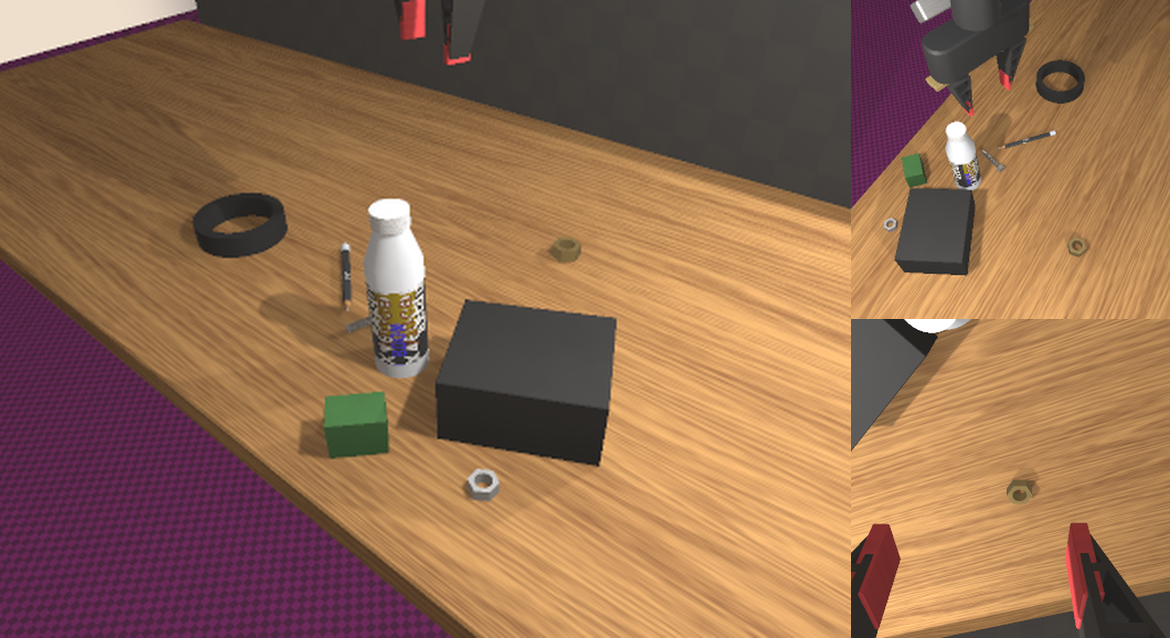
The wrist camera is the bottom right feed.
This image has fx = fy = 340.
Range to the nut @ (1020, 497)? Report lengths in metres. That's 0.40 metres.
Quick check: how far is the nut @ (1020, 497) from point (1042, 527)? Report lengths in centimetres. I get 6 centimetres.
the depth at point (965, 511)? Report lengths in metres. Around 0.42 metres.
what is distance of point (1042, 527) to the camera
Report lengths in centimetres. The depth is 44 centimetres.
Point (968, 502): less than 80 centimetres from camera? Yes.
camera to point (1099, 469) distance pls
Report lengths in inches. Around 15 inches.
